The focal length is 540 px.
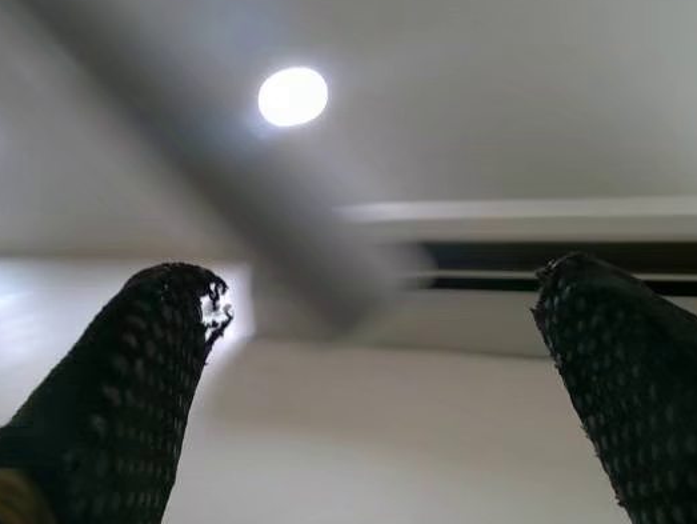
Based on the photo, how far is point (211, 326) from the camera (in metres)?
0.092

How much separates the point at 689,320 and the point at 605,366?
1.2 cm

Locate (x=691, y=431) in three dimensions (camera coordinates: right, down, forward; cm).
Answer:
(3.9, 2.0, 6.3)

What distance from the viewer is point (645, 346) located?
0.239 feet

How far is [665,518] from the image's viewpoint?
0.066m

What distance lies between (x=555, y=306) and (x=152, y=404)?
0.213ft

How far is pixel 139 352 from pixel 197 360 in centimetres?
1.6

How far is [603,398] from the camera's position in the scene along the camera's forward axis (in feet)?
0.257

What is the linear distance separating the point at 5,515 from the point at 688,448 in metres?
0.077

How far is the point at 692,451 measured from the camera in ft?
0.205

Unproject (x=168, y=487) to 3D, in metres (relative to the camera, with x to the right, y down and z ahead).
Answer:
(-0.024, 0.031, 0.072)

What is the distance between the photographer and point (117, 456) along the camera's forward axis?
6.2 centimetres

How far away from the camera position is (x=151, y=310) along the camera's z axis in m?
0.077

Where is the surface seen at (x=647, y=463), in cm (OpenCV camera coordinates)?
(3.8, 2.6, 6.9)

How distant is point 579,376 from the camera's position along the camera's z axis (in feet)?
0.278

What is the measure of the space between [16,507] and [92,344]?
2.2cm

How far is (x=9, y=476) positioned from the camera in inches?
2.33
